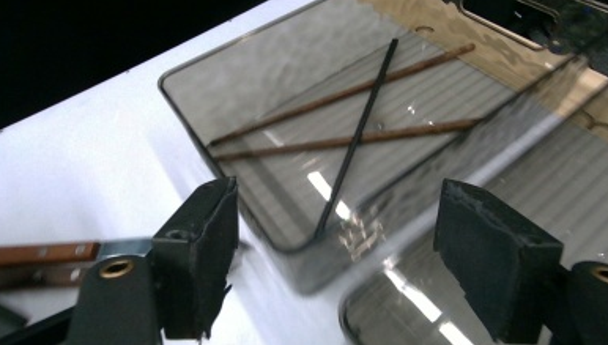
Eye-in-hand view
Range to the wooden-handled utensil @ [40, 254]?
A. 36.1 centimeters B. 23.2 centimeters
B. 23.2 centimeters

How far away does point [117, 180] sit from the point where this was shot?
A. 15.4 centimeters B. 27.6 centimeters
B. 27.6 centimeters

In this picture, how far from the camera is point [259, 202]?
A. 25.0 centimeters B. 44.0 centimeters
A. 25.0 centimeters

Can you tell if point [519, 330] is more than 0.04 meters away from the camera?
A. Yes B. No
A. Yes

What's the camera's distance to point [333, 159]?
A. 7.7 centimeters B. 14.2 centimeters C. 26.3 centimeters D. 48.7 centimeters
C. 26.3 centimeters

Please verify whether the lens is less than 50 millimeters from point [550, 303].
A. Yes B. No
B. No

